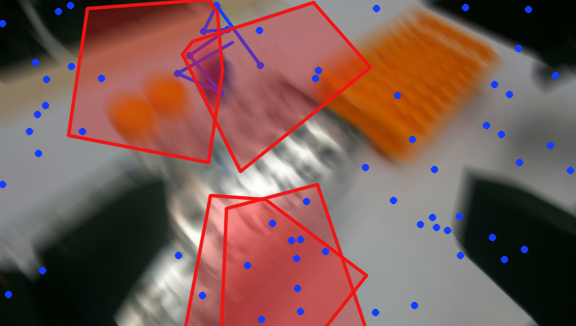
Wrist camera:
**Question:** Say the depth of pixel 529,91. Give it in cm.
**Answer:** 42.6

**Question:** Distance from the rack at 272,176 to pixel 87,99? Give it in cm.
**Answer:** 24.4

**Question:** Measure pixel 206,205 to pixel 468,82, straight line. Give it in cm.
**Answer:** 32.2

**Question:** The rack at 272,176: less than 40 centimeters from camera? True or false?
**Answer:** true

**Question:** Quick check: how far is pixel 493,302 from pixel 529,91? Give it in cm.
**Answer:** 34.0

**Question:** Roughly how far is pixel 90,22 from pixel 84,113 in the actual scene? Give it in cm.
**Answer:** 154.9

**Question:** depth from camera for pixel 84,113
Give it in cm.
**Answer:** 29.9

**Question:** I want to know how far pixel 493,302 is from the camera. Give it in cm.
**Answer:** 24.1

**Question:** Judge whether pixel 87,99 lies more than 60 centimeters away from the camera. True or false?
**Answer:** false

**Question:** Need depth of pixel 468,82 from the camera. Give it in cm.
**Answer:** 33.5

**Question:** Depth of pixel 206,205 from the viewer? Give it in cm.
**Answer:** 17.9

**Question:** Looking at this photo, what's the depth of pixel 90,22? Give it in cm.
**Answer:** 146.6

